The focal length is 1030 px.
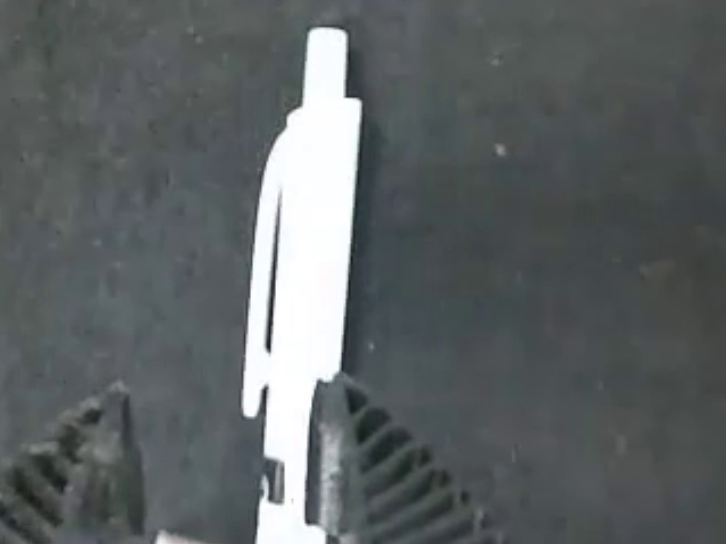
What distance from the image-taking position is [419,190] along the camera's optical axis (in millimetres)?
161

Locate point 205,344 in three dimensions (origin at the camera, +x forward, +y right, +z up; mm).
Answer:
(160, -25, -11)

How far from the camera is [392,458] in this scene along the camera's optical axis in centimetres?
11.4

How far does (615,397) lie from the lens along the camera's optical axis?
0.170 metres

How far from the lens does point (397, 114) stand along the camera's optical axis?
160mm

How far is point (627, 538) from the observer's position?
6.83 inches

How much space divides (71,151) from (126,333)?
29mm

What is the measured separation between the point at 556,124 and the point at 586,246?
0.020 metres

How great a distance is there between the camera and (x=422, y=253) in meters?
0.163

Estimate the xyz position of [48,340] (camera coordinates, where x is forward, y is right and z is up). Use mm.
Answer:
(156, -49, -11)

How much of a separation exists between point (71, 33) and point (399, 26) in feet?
0.161

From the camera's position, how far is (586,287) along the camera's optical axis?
16.7 cm

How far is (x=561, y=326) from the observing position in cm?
16.7

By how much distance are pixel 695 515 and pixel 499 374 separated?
0.131 ft

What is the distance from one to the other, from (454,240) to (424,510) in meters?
0.064

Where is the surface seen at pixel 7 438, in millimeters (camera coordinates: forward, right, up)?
(157, -56, -26)

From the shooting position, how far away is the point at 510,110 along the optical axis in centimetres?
16.2

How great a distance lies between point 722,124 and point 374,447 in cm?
8.5
